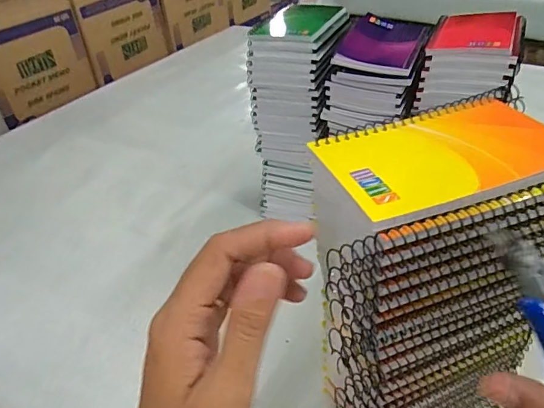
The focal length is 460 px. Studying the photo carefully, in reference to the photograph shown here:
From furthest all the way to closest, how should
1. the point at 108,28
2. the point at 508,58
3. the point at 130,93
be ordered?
1. the point at 108,28
2. the point at 130,93
3. the point at 508,58

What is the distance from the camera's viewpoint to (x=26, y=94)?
1.31 meters

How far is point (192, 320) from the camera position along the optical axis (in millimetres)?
197

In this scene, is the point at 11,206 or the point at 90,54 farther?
the point at 90,54

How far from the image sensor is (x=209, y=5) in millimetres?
1807

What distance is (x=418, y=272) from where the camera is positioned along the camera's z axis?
0.23 meters

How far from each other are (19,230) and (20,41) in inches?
29.22

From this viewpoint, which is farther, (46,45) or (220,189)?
(46,45)

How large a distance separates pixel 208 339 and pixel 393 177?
0.390ft

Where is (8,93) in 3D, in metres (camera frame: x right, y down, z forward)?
(-0.700, -0.294, 1.271)

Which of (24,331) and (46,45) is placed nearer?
(24,331)

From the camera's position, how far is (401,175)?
23.1 cm

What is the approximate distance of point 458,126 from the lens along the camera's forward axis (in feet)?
0.88

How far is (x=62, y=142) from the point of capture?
97.1cm

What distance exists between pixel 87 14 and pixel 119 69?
18.4 centimetres

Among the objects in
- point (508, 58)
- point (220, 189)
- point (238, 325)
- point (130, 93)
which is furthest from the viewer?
point (130, 93)

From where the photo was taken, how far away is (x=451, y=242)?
0.22 m

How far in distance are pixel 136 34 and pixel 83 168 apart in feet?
2.75

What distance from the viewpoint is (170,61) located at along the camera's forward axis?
4.697 feet

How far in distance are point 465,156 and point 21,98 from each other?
135.2 centimetres

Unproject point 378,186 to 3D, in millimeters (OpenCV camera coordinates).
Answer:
(53, -9, 226)

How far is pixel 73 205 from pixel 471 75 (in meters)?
0.67

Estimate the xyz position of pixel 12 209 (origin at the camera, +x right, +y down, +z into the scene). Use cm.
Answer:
(-44.1, 1.0, 81.3)
